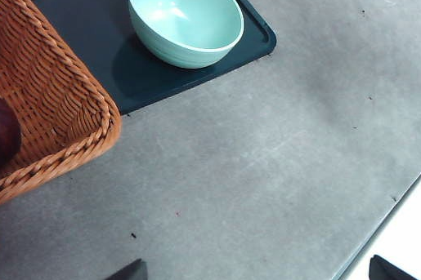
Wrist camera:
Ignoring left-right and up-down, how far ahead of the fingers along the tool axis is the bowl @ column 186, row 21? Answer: Around 0.370 m to go.
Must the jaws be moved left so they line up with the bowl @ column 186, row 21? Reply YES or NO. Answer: YES
